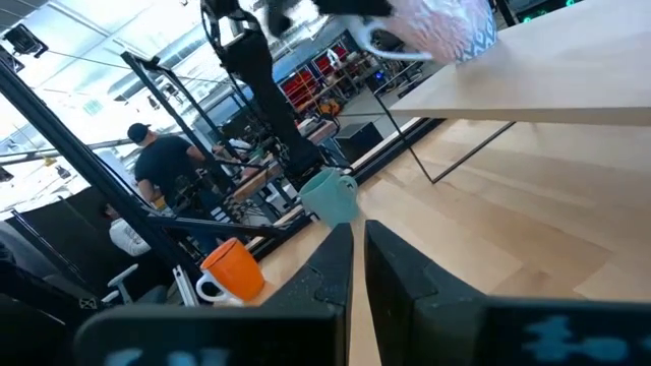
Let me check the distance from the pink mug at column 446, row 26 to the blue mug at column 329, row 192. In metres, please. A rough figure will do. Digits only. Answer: 0.33
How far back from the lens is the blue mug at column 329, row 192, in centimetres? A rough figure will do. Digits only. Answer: 61
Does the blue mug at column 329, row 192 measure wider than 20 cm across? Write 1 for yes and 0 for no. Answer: 0
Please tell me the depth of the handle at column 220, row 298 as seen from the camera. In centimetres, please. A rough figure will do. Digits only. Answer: 63
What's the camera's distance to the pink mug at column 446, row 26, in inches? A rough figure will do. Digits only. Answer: 14
